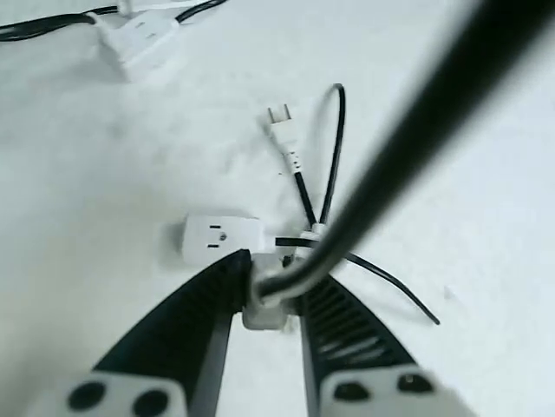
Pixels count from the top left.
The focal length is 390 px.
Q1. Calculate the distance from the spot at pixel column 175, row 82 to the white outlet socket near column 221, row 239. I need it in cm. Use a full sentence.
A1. Between the spot at pixel column 175, row 82 and the white outlet socket near column 221, row 239, the distance is 12.7 centimeters.

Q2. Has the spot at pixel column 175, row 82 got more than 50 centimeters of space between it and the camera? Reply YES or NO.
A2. NO.

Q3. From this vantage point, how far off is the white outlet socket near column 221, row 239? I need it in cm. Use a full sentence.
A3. The white outlet socket near column 221, row 239 sits 25.7 centimeters from the camera.

